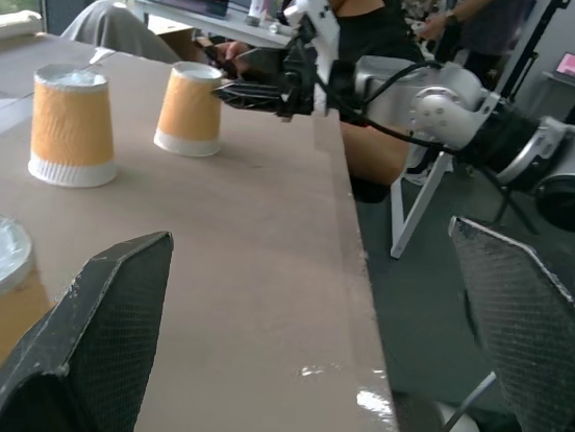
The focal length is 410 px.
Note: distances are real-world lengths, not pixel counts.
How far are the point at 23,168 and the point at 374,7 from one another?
802 mm

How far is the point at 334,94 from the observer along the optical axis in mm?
386

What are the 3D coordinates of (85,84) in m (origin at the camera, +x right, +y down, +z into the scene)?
(-0.155, -0.102, 0.312)

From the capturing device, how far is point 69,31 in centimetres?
86.7

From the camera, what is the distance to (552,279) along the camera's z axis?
7.0cm

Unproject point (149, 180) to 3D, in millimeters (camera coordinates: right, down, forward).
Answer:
(-127, -33, 378)

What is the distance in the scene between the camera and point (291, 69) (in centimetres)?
39.1

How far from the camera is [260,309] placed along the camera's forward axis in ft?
0.91

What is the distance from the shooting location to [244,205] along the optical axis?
1.245ft

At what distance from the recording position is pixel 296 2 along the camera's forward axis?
36.6 centimetres

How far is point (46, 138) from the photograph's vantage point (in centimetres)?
31.4

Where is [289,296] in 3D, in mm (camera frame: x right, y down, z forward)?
(1, 57, 294)

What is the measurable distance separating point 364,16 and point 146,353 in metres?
0.95

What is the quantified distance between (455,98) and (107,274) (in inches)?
13.86

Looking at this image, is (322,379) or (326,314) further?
(326,314)

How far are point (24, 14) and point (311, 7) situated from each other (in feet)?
1.63

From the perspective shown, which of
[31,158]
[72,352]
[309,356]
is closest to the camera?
[72,352]

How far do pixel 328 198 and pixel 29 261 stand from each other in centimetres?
30.1

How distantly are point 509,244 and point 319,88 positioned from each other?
12.91 inches

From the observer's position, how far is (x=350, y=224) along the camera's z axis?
0.39 m

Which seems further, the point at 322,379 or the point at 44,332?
the point at 322,379

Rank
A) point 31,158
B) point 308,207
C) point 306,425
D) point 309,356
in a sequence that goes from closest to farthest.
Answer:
point 306,425, point 309,356, point 31,158, point 308,207

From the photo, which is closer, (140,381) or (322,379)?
(140,381)
